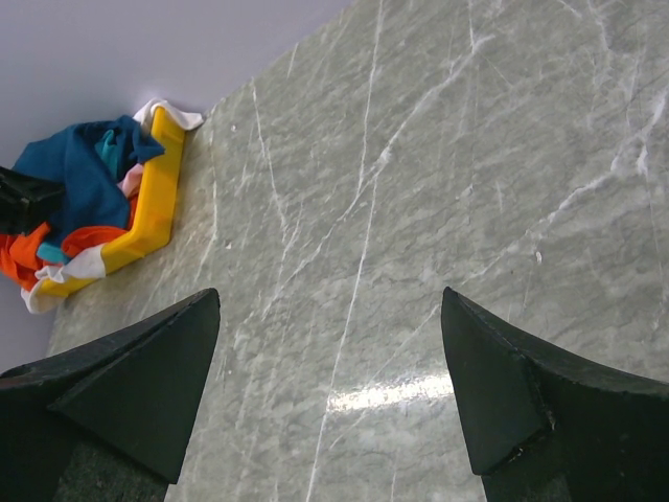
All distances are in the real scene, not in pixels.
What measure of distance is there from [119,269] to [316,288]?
442 mm

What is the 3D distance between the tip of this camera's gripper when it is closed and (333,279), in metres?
0.25

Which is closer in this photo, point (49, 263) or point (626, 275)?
point (626, 275)

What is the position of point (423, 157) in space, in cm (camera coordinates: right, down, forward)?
(7.6, -8.7, 38.8)

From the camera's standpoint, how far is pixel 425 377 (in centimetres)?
31.6

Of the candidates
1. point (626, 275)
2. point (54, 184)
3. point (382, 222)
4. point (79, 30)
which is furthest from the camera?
point (54, 184)

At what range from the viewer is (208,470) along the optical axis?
0.42m

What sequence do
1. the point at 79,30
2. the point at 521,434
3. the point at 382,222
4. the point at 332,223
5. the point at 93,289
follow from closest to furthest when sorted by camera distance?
the point at 521,434 → the point at 382,222 → the point at 332,223 → the point at 79,30 → the point at 93,289

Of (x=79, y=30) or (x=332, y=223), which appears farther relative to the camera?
(x=79, y=30)

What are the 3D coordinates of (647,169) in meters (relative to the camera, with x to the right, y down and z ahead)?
(0.205, -0.053, 0.274)

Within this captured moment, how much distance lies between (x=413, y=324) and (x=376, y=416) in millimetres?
79

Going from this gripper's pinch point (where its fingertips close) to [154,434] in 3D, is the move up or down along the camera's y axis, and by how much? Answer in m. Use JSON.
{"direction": "down", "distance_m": 0.027}

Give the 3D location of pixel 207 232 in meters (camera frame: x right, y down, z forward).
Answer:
(-0.187, -0.023, 0.564)

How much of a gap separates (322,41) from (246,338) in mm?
403

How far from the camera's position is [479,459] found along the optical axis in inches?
4.24

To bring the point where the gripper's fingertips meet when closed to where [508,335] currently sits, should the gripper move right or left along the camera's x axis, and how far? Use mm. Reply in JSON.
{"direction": "right", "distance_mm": 46}

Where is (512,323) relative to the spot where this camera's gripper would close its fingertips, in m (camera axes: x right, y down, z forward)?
(0.126, 0.035, 0.143)

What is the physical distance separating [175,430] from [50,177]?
720 mm

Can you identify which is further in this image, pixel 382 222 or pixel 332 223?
pixel 332 223

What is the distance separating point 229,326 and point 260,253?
9.1 cm

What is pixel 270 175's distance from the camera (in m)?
0.52

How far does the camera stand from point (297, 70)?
568 mm

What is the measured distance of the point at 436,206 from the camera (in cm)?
36.2

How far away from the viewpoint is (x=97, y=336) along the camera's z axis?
652 millimetres

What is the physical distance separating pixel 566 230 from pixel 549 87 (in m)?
0.13

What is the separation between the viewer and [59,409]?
6.7 centimetres

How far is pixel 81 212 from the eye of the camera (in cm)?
62.1
